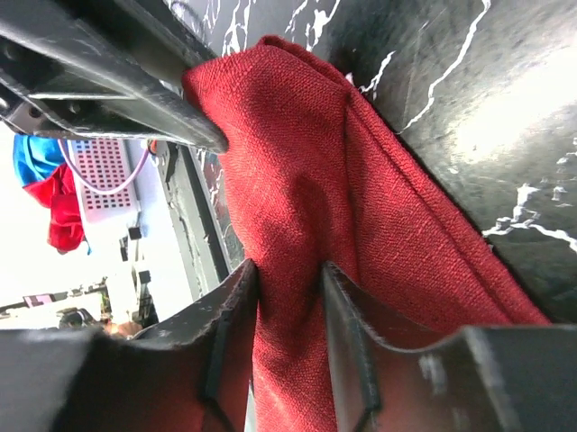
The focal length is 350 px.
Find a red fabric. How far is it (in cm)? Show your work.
Position in the image: (55, 193)
Opposite edges: (47, 178), (78, 247)
Apparent size = sqrt((78 - 47)^2 + (247 - 178)^2) = 76 px
True size ≈ 14.6 cm
Depth = focal length * true size / apparent size = 350 * 14.6 / 76 = 67.2 cm
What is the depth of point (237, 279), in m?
0.12
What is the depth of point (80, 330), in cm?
3.8
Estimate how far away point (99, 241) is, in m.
0.76
